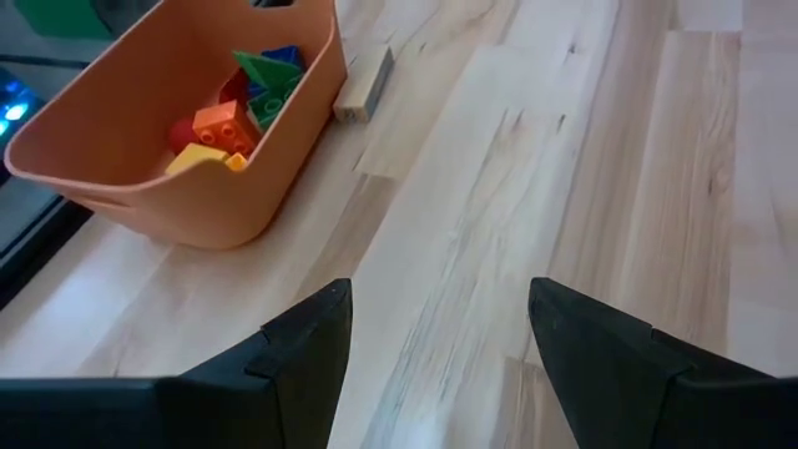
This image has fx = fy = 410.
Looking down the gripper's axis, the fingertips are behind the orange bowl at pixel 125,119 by 19 cm.
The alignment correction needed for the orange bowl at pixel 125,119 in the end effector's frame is 21 cm left and 3 cm up.
